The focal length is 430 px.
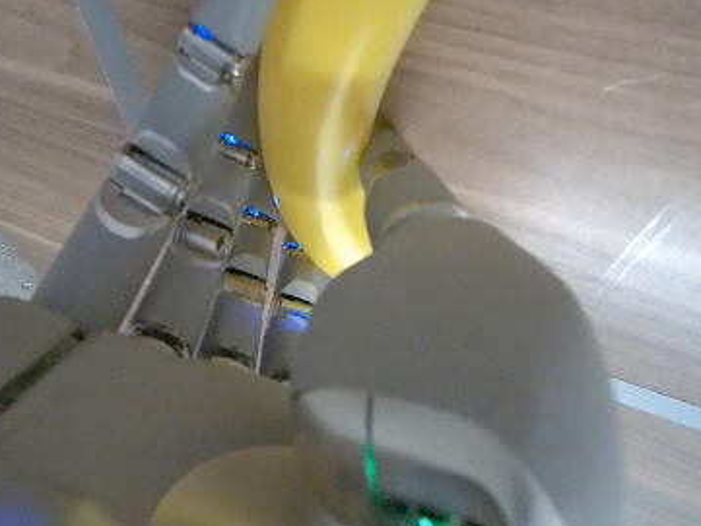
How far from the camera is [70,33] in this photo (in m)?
0.162

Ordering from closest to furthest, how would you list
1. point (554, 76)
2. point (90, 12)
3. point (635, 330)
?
point (554, 76), point (90, 12), point (635, 330)

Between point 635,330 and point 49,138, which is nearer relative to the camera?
point 635,330

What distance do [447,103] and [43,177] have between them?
0.837ft

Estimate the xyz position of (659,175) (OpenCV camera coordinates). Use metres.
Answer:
(0.086, -0.023, 0.132)

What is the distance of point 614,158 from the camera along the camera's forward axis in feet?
0.434

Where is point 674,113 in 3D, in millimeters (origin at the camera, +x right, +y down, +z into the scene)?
(81, -35, 119)

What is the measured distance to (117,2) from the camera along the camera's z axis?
144 mm

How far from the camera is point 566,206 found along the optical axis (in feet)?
0.490

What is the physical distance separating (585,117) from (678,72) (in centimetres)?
2.0

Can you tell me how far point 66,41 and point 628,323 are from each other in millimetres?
248

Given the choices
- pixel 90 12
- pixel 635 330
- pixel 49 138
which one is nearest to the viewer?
pixel 90 12

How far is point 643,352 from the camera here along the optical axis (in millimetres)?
190

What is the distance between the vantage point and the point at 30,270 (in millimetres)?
407

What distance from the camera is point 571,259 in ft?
0.542

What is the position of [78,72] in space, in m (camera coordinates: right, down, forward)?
(-0.120, -0.077, 0.177)

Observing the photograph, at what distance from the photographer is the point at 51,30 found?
0.536 ft

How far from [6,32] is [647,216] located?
255 millimetres

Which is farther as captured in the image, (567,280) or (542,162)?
(567,280)

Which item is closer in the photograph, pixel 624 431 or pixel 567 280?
pixel 567 280

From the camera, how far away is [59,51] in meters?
0.171

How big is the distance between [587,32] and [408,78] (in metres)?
0.045

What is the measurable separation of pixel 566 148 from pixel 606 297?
6.7cm
